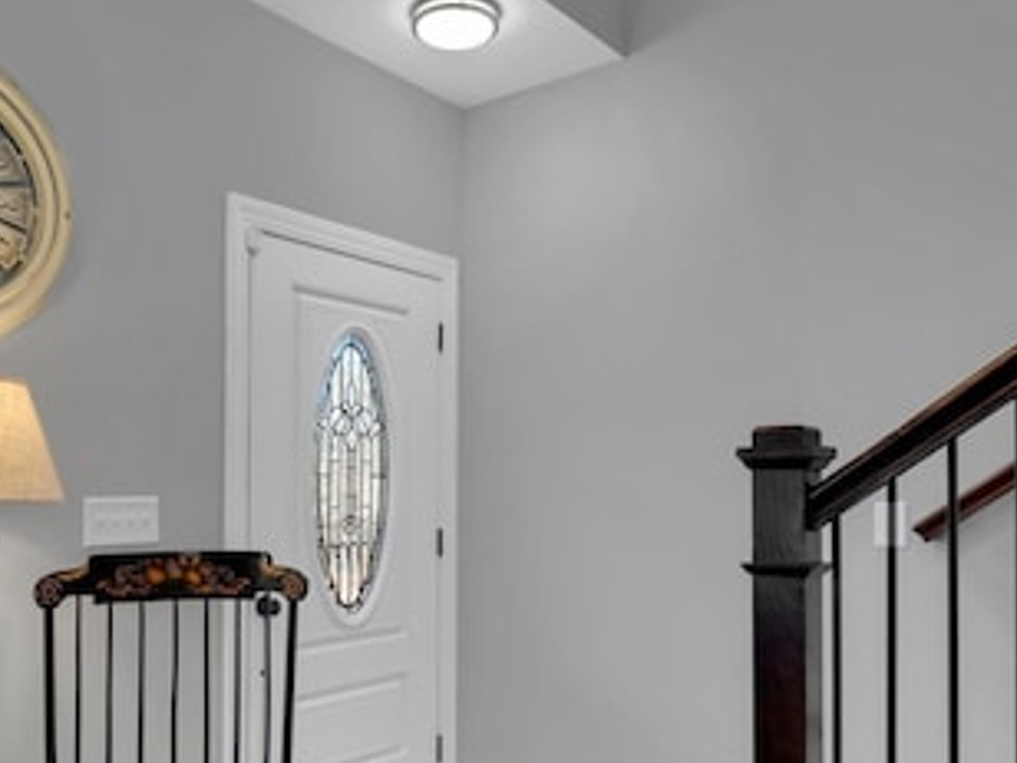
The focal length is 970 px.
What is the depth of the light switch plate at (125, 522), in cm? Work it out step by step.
Endpoints: (81, 522), (160, 522)
Actual size ≈ 20.8 cm
Size in the image = 160 - 81 = 79 px
Distance = focal length * actual size / size in the image = 970 * 20.8 / 79 = 255.4 cm
